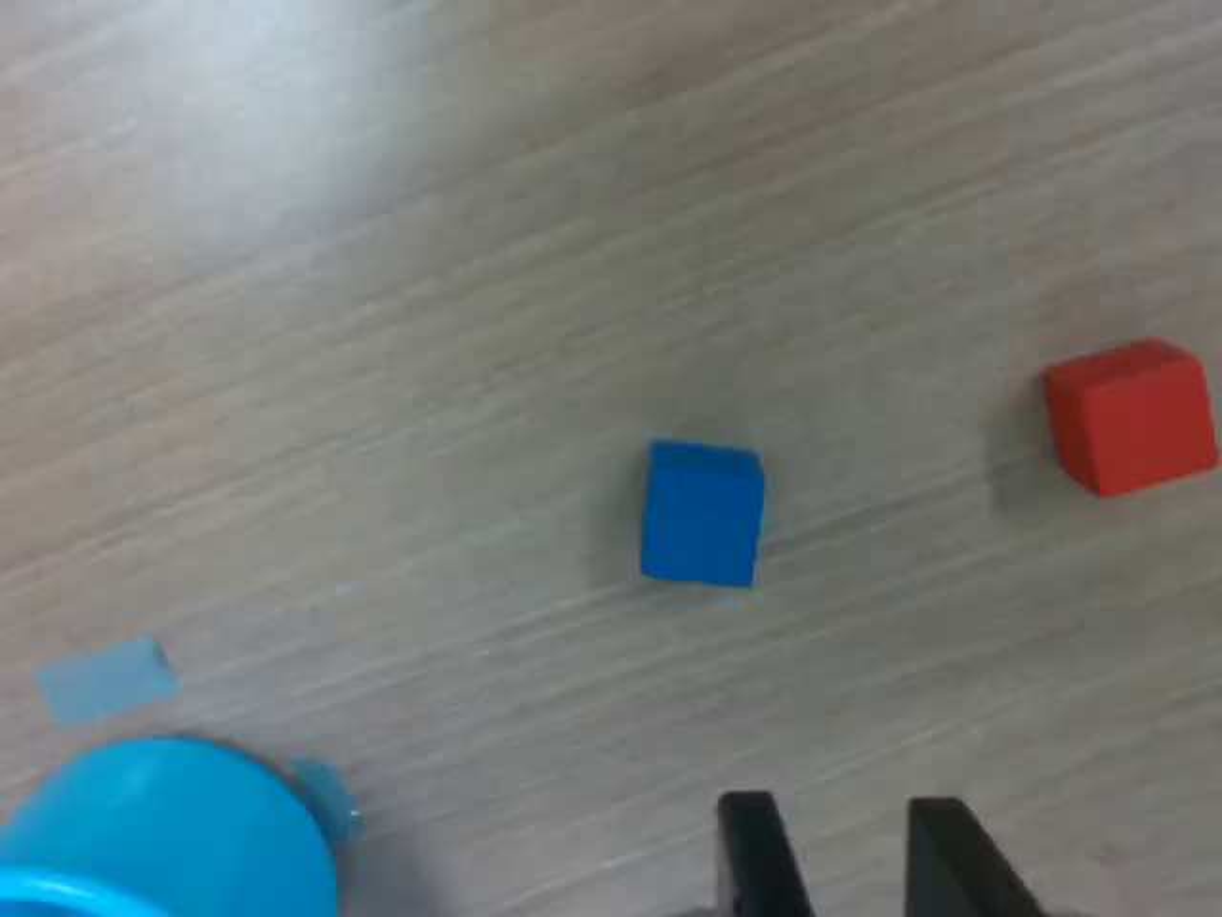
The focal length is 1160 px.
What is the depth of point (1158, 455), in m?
0.250
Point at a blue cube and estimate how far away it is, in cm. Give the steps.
Location: (707, 488)
Opposite edges: (697, 581), (711, 448)
Size in pixels = √((711 - 697)² + (581 - 448)²) = 134 px
Actual size ≈ 3.1 cm
Distance from the camera = focal length · actual size / size in pixels = 1160 · 3.1 / 134 = 26.8 cm
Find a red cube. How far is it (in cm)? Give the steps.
Location: (1127, 405)
Opposite edges: (1114, 350), (1151, 484)
Size in pixels = √((1151 - 1114)² + (484 - 350)²) = 139 px
Actual size ≈ 3.2 cm
Distance from the camera = focal length · actual size / size in pixels = 1160 · 3.2 / 139 = 26.7 cm
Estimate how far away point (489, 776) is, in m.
0.301
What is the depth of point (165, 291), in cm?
26.9
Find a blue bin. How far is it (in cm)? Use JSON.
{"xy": [155, 826], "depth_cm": 24.9}
